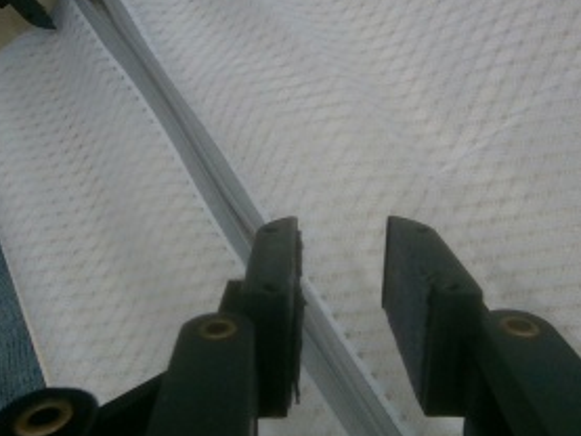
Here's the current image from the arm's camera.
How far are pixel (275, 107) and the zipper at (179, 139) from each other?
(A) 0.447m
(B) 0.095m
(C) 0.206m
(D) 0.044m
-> (D)
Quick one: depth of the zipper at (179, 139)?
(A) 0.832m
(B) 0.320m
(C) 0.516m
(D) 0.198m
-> (D)
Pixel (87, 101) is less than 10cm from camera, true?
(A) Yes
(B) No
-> (B)
